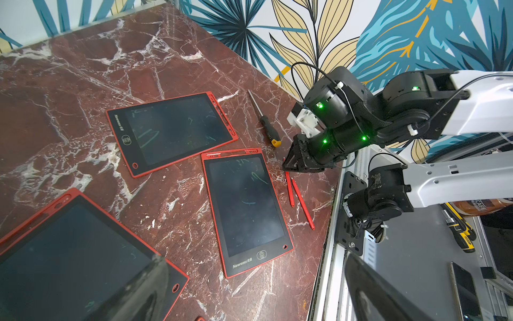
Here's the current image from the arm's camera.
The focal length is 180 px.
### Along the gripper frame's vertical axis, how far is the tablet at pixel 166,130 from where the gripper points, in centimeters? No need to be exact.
down by 3 cm

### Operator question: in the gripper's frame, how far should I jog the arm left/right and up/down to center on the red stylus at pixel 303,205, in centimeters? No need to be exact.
right by 11 cm, down by 19 cm

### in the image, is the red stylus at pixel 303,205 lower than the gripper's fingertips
no

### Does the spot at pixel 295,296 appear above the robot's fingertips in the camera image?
no

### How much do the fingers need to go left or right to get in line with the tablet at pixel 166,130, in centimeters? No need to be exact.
left by 18 cm

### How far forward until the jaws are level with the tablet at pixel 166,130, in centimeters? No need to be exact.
30 cm

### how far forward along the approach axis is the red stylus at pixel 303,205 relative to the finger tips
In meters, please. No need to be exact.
0.26 m

